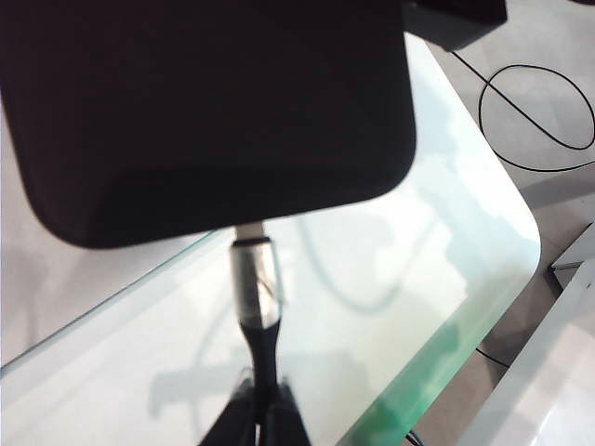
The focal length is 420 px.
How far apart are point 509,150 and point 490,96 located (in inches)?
7.87

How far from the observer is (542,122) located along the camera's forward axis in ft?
5.032

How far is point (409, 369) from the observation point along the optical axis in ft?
1.012

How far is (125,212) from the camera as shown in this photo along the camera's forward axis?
0.245 ft

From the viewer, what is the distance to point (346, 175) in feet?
0.286

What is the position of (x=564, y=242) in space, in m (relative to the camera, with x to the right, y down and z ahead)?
(0.854, 0.062, 1.397)

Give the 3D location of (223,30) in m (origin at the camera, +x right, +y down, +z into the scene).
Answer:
(-0.015, -0.035, 0.076)

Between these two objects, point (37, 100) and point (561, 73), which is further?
point (561, 73)

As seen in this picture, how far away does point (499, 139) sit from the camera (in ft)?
4.614

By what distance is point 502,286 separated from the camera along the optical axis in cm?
36.9

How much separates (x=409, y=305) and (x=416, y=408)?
73 millimetres

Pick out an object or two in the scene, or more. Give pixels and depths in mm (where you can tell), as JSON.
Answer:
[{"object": "phone", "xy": [205, 111], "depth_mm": 76}, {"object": "charging cable", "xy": [253, 291]}]

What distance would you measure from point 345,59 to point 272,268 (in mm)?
46

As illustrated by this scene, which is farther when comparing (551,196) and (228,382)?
(551,196)

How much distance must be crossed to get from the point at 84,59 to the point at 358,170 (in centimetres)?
5.3

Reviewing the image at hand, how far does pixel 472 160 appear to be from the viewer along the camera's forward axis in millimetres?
389

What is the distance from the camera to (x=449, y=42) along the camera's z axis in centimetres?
12.2

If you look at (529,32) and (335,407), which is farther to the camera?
(529,32)
